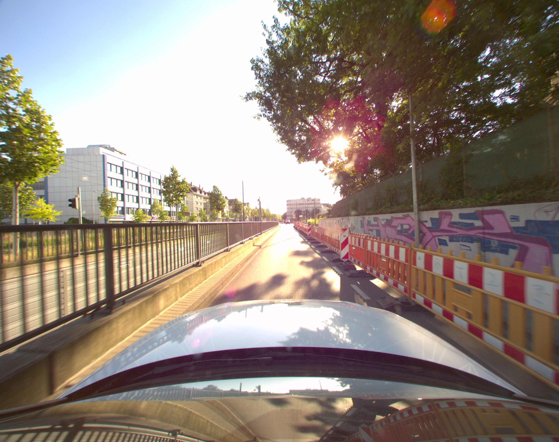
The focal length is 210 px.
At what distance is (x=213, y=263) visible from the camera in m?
5.39

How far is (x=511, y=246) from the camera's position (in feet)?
14.9

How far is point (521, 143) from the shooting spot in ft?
18.8

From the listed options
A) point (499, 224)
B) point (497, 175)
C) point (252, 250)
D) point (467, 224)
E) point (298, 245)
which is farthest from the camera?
point (298, 245)

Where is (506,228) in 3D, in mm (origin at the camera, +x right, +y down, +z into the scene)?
(4931, 185, 4625)

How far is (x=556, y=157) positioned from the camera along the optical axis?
198 inches

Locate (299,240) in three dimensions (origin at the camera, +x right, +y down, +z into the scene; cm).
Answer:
(127, 157, 1632)

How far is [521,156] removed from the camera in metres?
5.77

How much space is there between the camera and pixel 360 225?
13.8 m

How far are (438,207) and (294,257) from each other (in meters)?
5.38

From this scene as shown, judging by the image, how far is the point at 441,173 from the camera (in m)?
8.69

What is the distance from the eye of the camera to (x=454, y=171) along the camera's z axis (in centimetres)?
797

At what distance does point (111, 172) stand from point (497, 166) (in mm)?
64384

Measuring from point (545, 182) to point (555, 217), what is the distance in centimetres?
233

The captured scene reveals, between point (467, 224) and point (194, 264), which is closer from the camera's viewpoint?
point (194, 264)

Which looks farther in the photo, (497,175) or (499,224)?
(497,175)

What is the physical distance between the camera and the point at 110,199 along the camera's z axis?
2692 cm

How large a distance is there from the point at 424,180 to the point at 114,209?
32.9 metres

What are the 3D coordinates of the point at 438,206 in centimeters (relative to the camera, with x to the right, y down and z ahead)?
(528, -46, 713)

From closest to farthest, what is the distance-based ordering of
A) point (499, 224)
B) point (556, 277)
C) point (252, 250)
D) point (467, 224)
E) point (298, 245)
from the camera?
point (556, 277)
point (499, 224)
point (467, 224)
point (252, 250)
point (298, 245)

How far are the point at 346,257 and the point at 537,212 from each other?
4.30 m

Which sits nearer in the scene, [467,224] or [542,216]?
[542,216]

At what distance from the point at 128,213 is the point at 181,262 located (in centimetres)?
6308
